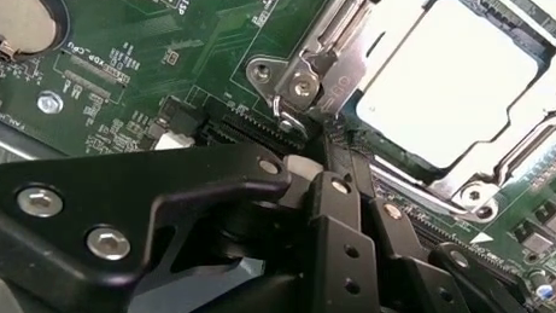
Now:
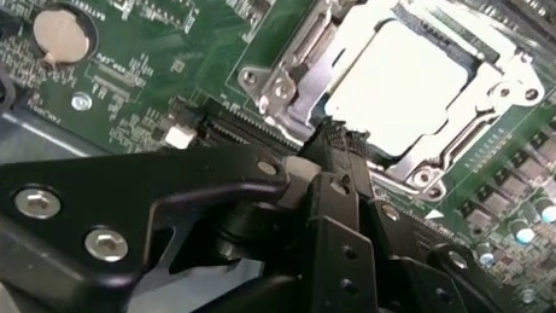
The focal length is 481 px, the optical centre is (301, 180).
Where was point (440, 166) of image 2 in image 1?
[495, 180]
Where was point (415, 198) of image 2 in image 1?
[460, 219]
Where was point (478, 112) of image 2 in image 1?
[546, 114]
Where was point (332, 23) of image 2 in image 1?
[368, 0]
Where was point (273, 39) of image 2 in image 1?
[291, 21]
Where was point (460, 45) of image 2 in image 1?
[530, 27]
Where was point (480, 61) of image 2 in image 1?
[555, 48]
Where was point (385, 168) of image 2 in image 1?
[427, 183]
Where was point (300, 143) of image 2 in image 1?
hidden
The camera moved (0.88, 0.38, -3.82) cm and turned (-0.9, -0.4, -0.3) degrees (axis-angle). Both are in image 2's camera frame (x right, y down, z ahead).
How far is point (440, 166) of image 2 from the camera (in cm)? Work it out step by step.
Match in image 1: (495, 180)
Lens distortion: small
Corrected for the turn = (495, 180) rotated by (0.9, 0.4, 0.3) degrees = (499, 173)
Disparity in x = 499 − 440 = 59 px
Pixels from centre = 499 − 301 = 198 px
Depth = (focal length × move right − pixels from centre × move ahead) / disparity = (481 × 0.88 − 198 × (-3.82)) / 59 = (423.28 − (-756.36)) / 59 = 1179.64 / 59 = 20.0 cm
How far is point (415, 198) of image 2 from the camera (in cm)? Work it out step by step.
Match in image 1: (460, 219)
Lens distortion: small
Corrected for the turn = (460, 219) rotated by (0.9, 0.4, 0.3) degrees = (463, 212)
Disparity in x = 463 − 415 = 48 px
Pixels from centre = 463 − 301 = 162 px
Depth = (focal length × move right − pixels from centre × move ahead) / disparity = (481 × 0.88 − 162 × (-3.82)) / 48 = (423.28 − (-618.84)) / 48 = 1042.12 / 48 = 21.7 cm
